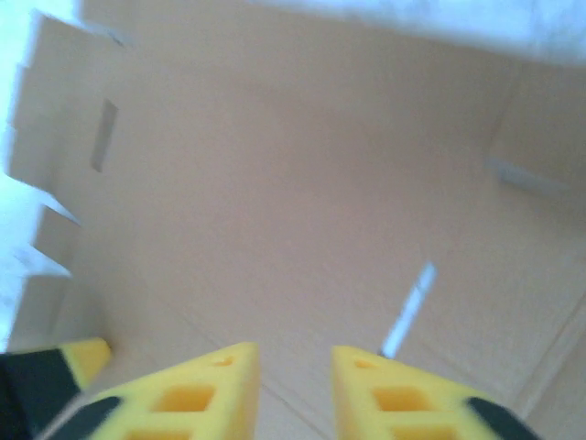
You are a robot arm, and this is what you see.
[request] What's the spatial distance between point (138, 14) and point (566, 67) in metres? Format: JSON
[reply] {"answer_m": 0.299}
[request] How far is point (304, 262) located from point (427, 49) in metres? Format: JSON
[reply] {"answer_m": 0.131}
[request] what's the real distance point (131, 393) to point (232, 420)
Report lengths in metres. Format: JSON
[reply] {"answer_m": 0.019}
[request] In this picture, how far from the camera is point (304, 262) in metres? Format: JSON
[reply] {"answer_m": 0.211}
